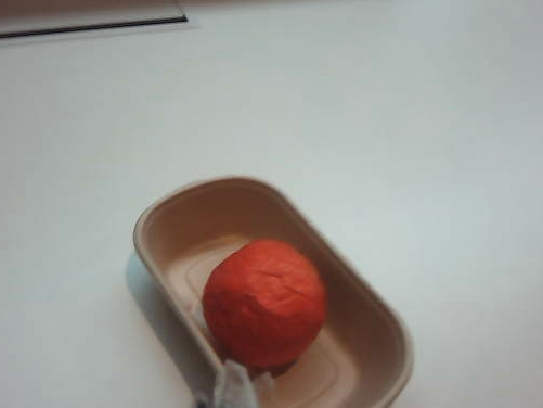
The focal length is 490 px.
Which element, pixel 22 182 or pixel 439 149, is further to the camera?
pixel 439 149

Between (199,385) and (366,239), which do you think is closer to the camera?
(199,385)

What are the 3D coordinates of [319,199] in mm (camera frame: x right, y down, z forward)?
(41, -4, 424)

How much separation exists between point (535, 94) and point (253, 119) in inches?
13.61

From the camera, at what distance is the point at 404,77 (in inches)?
22.79

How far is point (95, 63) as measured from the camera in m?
0.518

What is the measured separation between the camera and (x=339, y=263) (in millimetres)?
317

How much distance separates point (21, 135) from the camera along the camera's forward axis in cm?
43.0

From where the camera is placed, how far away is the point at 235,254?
292 millimetres

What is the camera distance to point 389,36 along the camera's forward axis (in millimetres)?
643

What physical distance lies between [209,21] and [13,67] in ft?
0.763

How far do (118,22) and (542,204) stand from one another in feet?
1.610

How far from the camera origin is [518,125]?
54.3cm

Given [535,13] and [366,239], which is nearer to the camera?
[366,239]

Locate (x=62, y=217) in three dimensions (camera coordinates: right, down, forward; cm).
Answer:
(-16.0, 1.0, 37.3)

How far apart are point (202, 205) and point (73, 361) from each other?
0.432 ft

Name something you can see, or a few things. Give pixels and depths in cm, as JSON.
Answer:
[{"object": "wrinkled reddish-orange fruit", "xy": [266, 303], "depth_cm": 26.8}, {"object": "beige moulded-pulp lunchbox", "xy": [380, 344], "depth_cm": 29.6}]

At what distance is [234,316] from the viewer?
275 millimetres
